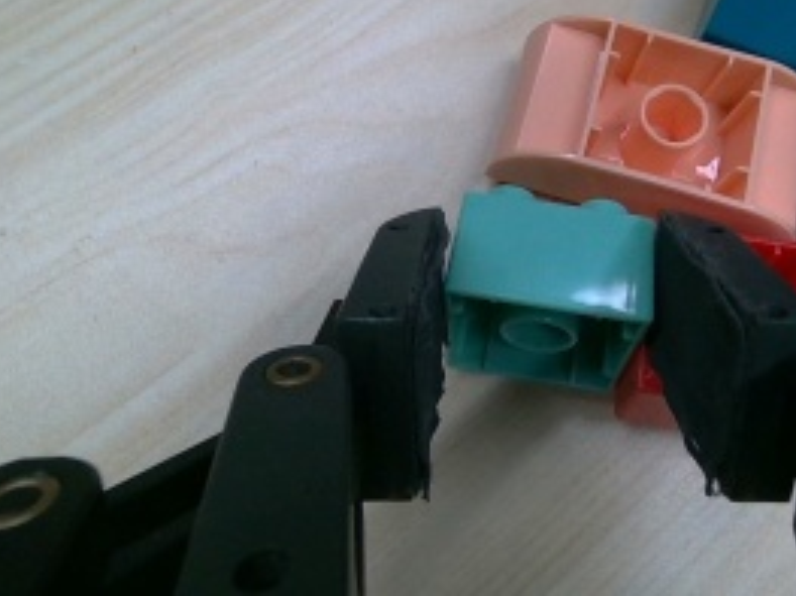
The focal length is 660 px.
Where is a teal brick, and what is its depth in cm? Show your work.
Position in the image: (552, 291)
Edge pixels: (453, 274), (651, 304)
Apparent span = √((651 − 453)² + (304 − 274)²) = 200 px
True span ≈ 2.7 cm
Depth = focal length × true span / apparent span = 660 × 2.7 / 200 = 8.9 cm
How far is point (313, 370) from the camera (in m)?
0.070
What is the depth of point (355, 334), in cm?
7.2
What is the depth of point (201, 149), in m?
0.140
